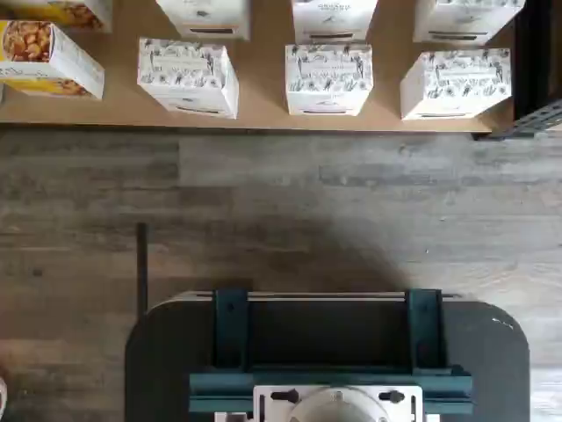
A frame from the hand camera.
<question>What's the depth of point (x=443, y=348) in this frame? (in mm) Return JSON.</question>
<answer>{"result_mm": 614}</answer>
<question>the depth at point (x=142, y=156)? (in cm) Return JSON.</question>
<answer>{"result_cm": 99.9}</answer>
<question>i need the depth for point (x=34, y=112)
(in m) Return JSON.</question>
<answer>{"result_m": 0.934}</answer>
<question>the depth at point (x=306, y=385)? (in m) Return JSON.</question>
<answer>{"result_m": 0.584}</answer>
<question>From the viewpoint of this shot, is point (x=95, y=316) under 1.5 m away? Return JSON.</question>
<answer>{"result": true}</answer>
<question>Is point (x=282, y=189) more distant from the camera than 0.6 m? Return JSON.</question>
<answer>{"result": true}</answer>
